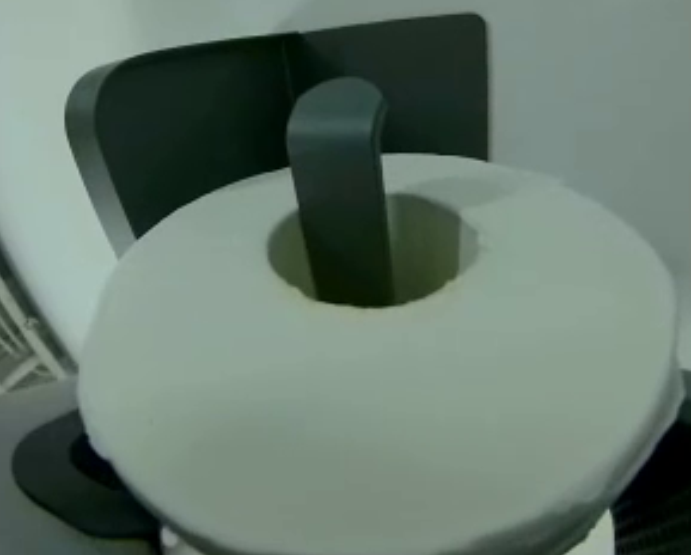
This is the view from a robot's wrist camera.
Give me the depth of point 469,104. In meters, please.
0.104 m
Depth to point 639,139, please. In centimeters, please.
9.0 cm
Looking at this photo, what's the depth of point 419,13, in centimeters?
9.1 cm
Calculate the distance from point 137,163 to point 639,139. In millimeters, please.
154 mm
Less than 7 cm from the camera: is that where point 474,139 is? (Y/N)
N
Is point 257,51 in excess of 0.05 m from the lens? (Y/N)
Y
